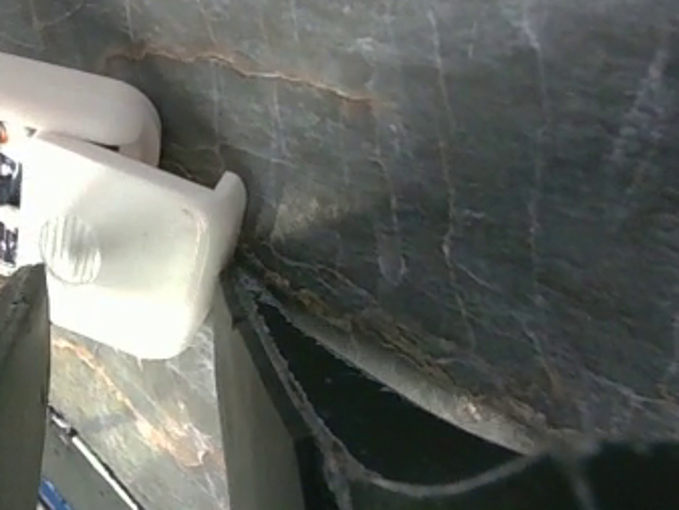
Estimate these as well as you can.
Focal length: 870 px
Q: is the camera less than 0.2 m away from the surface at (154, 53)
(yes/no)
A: Yes
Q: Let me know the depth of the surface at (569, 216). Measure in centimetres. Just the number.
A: 9.9
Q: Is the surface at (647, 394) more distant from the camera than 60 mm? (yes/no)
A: Yes
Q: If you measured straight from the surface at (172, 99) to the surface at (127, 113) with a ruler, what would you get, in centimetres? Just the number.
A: 0.9
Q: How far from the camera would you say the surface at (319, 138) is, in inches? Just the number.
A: 4.6
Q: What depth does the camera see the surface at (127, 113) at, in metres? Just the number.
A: 0.130
